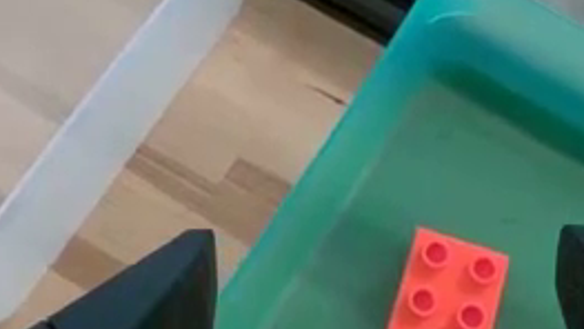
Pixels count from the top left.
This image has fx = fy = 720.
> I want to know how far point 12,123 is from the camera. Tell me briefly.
Somewhere near 27.8 centimetres.
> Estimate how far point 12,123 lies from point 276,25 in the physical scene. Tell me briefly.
Straight line: 10.9 centimetres.
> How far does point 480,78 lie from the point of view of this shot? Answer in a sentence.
I'd estimate 26.8 centimetres.
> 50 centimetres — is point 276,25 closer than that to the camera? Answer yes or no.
yes
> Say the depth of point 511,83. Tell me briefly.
25.8 centimetres, roughly.
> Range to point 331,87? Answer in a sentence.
That's 28.3 centimetres.
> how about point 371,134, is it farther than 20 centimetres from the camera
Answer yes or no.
yes
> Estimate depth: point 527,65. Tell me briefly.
Roughly 24.5 centimetres from the viewpoint.
